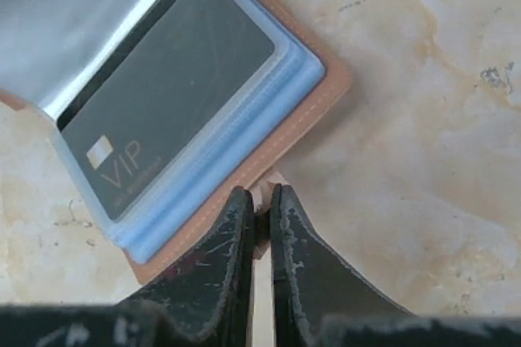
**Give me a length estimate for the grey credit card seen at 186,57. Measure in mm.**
85 mm

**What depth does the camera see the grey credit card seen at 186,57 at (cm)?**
20.2 cm

